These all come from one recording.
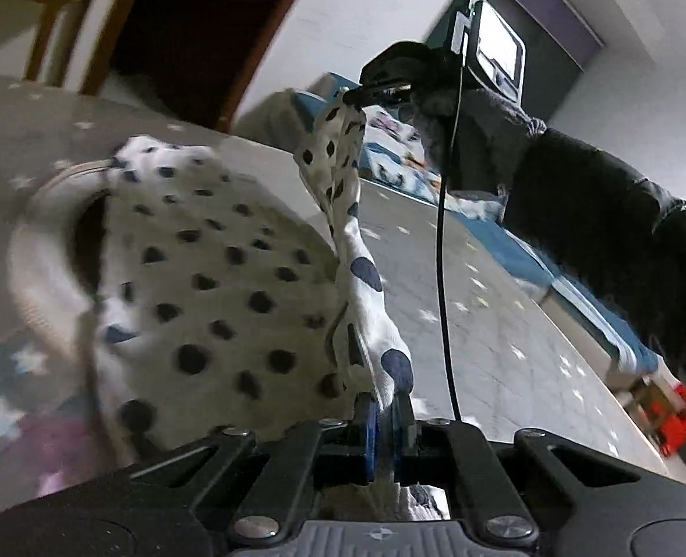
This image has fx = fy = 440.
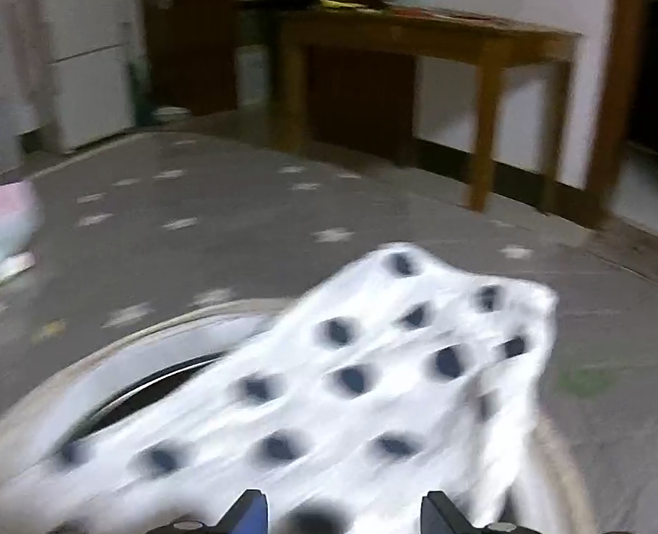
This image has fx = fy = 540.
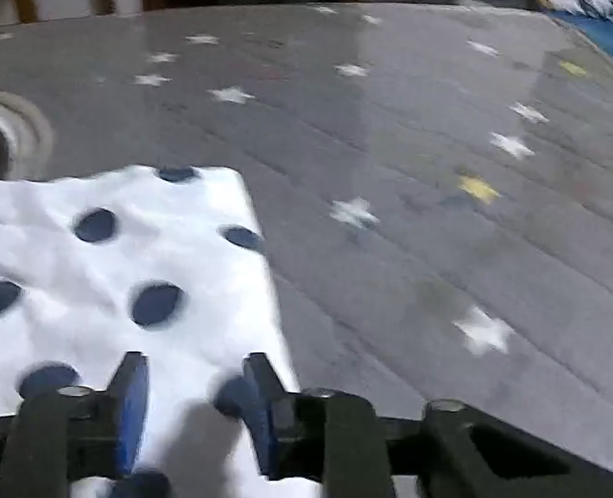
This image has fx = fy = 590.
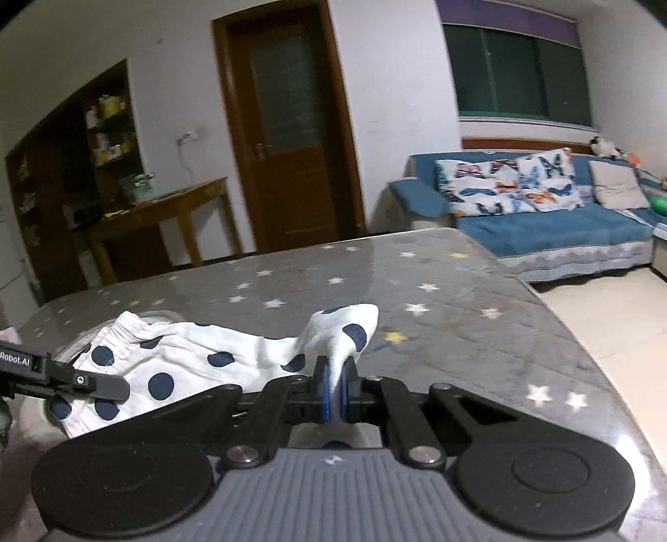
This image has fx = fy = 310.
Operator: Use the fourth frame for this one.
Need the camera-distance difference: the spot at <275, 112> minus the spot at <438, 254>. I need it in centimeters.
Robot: The spot at <275, 112> is farther from the camera than the spot at <438, 254> by 162.1 centimetres.
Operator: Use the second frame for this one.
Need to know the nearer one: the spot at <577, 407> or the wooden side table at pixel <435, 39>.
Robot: Weighing the spot at <577, 407> against the wooden side table at pixel <435, 39> for camera distance, the nearer is the spot at <577, 407>.
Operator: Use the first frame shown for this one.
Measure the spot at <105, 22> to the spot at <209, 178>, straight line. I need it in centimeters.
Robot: Taking depth into account, the spot at <105, 22> and the spot at <209, 178> are 195.2 centimetres apart.
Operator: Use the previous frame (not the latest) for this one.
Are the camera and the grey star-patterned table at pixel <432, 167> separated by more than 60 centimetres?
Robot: No
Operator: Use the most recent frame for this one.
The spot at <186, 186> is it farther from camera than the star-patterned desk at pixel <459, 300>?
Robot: Yes
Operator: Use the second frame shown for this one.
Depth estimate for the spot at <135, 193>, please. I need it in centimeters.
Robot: The spot at <135, 193> sits 55.1 centimetres from the camera.
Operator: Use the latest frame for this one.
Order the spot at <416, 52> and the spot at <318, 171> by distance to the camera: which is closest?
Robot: When the spot at <416, 52> and the spot at <318, 171> are compared by distance to the camera, the closer is the spot at <416, 52>.
